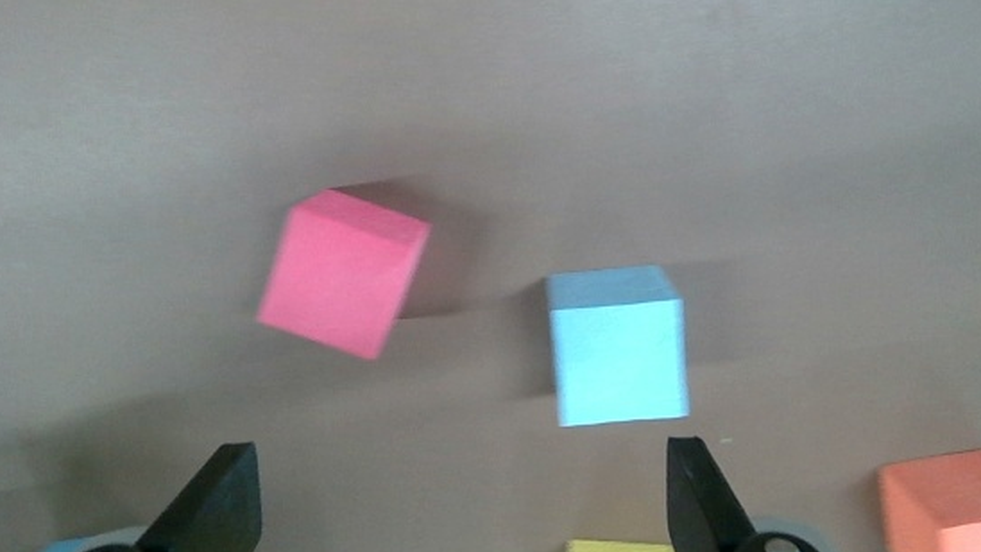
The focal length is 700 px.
Question: In a per-half count of items, which half's total, left or right, does the red block at 967,509 not add to?
Answer: Left

Question: Mirror the photo across its vertical centre line. From the light blue cube at 618,318, which way is the pink block at 348,255 now, right or left?
Answer: Right

Question: After a horizontal flip of the picture, would the red block at 967,509 sit further to the right or left than the pink block at 348,255?
Answer: Left

Question: If this photo were flipped upside down, would the light blue cube at 618,318 appear below the red block at 967,509?
Answer: Yes

Question: Rejecting the object shown higher in the frame, which of the pink block at 348,255 or the red block at 967,509 would be chosen?
Answer: The red block

